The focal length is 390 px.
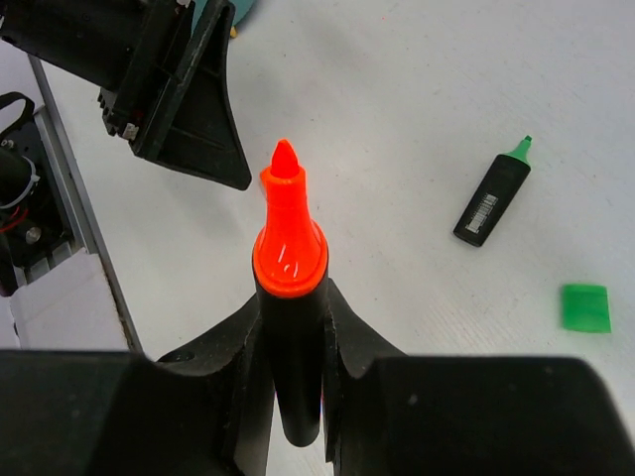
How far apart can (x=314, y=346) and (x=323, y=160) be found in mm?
283

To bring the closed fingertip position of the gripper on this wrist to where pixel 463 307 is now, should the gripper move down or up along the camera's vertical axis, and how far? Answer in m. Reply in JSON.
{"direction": "down", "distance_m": 0.031}

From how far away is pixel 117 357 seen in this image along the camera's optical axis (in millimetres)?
34

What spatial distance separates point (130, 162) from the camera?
42.6 cm

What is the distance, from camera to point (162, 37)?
0.212 metres

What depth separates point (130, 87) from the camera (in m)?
0.216

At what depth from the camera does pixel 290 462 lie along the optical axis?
0.929 feet

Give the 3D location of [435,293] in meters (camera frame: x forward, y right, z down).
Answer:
(0.296, 0.089, 0.038)

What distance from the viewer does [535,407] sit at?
0.032 metres

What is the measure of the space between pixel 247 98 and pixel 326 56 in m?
0.094

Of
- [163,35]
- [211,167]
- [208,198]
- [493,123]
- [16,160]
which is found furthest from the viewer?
[16,160]

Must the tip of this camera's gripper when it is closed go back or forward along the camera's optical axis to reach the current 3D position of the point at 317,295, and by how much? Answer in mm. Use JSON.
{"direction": "back", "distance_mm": 62}

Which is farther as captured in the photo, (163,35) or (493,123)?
(493,123)

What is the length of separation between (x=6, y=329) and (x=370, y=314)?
37.7cm

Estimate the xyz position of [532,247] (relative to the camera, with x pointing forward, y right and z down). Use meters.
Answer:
(0.288, 0.160, 0.003)

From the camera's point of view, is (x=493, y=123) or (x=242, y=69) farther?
(x=242, y=69)

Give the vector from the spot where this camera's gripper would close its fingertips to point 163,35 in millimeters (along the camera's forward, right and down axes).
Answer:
(63, -79, -132)

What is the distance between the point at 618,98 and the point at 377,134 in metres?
0.193

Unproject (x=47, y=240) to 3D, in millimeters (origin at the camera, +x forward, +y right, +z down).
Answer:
(412, -290, -4)

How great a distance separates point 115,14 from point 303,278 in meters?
0.209

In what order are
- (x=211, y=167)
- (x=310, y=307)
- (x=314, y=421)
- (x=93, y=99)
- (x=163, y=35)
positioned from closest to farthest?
(x=310, y=307) < (x=314, y=421) < (x=163, y=35) < (x=211, y=167) < (x=93, y=99)

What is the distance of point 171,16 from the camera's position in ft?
0.690

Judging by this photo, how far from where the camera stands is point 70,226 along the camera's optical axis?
418mm

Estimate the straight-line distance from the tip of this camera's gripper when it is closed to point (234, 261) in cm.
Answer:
21.3

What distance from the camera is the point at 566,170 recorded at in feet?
0.984

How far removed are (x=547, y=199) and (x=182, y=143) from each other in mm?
269

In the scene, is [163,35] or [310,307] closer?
[310,307]
